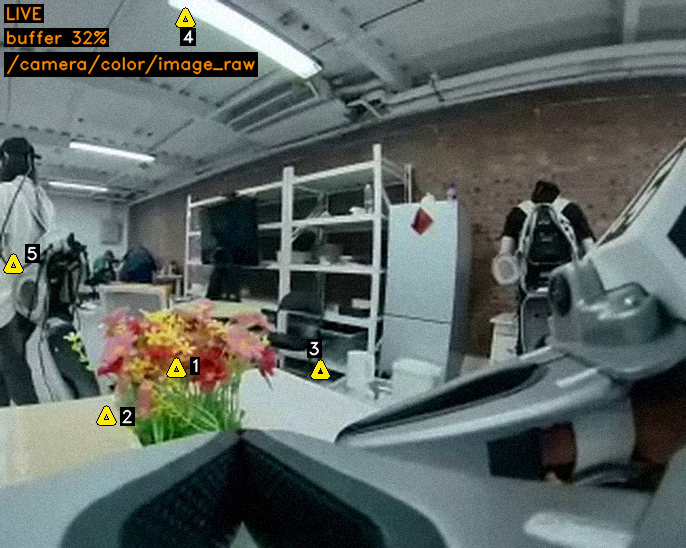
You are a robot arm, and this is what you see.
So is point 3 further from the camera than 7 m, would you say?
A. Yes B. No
B.
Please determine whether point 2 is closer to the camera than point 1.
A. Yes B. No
B.
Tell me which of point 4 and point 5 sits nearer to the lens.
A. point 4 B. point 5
B.
